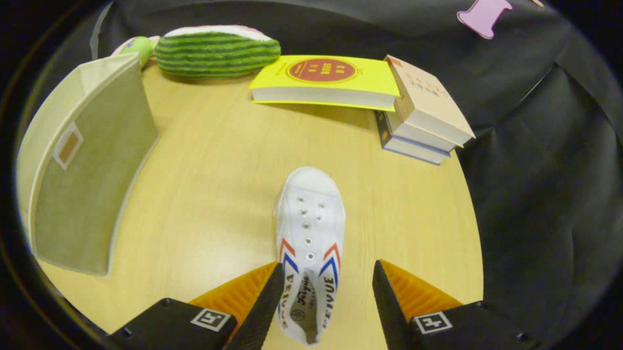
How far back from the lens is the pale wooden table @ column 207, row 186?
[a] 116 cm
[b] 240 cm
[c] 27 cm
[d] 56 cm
[c]

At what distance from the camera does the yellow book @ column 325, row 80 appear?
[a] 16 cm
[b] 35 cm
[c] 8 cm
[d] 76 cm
[b]

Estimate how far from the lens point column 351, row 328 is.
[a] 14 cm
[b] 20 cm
[b]

